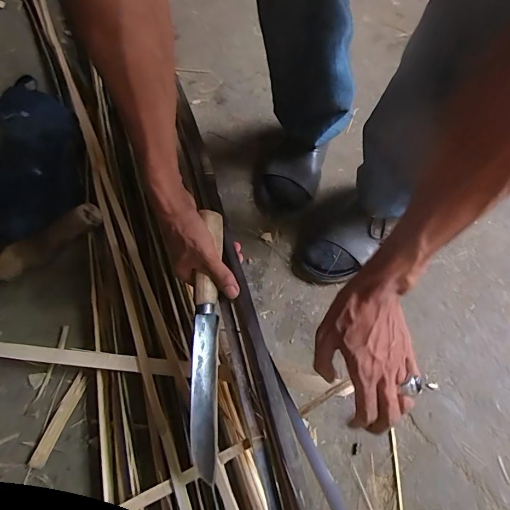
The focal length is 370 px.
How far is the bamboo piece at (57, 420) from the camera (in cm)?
51.1
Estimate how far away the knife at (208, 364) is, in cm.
42.6
